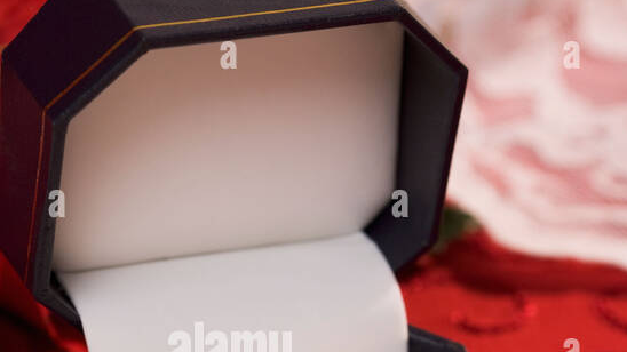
| line length the ring box lid near 220,120 to the open ring box near 255,313 | 2 centimeters |
| lens-to-open ring box near 255,313 distance | 29 centimeters |
| camera range to the surface at 279,309 | 29 centimeters |
| range to the surface at 102,185 | 29 centimeters |
